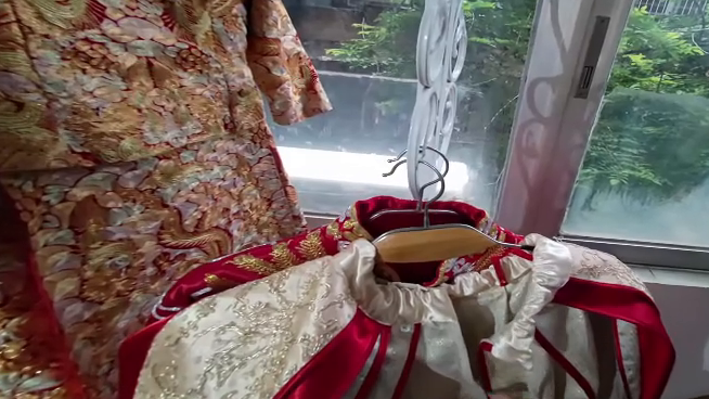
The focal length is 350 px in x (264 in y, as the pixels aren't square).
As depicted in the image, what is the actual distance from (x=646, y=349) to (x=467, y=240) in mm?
267

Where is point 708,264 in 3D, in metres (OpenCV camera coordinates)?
(0.807, 0.227, 0.636)

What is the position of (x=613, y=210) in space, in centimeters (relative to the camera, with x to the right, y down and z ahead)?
(56.4, 4.7, 65.9)

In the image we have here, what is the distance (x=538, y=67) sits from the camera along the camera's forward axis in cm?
52.2

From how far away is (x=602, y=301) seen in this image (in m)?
0.31

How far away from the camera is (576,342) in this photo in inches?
12.51

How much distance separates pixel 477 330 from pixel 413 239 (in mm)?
185

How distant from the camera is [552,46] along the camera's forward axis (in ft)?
1.61

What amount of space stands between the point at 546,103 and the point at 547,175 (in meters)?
0.20

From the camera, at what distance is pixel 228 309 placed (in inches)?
14.06

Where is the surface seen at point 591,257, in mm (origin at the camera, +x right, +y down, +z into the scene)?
(227, 82, 306)

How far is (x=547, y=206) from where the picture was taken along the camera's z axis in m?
0.68

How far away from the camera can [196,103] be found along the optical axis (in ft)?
1.60

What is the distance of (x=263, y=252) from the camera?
39.1cm

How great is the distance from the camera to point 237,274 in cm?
39.3
